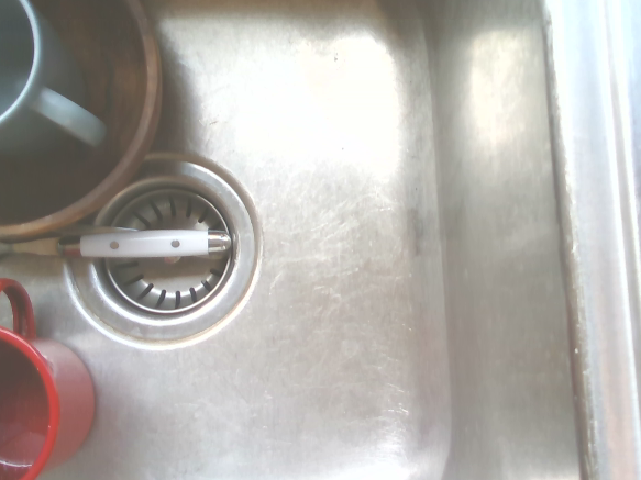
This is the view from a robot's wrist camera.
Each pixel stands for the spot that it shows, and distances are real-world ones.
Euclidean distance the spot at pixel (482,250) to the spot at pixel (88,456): 26.1 cm
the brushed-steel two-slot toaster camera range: not in view
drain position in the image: (167,264)
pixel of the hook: not found
